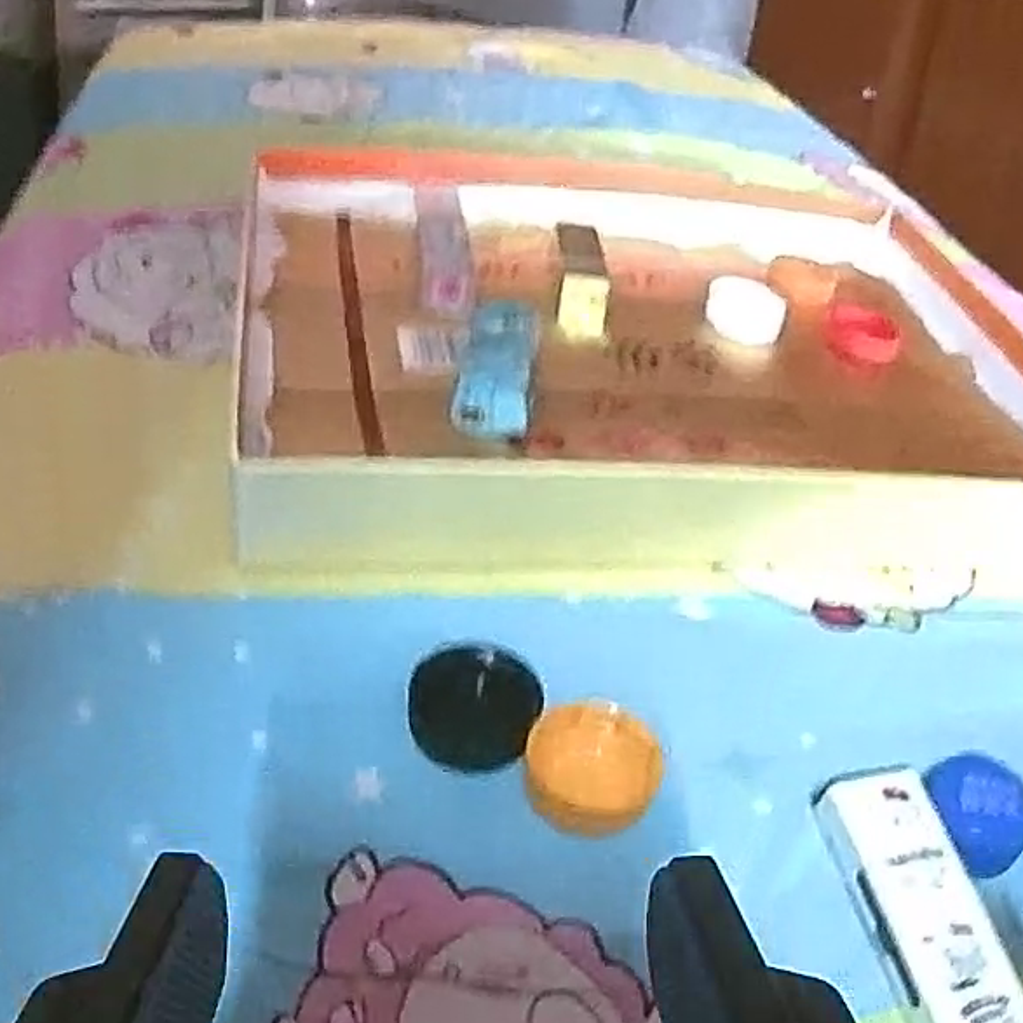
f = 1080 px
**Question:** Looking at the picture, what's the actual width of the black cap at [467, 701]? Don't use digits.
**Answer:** Thirty millimetres

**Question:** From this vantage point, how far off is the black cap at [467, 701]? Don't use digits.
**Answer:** Two hundred thirty-nine millimetres

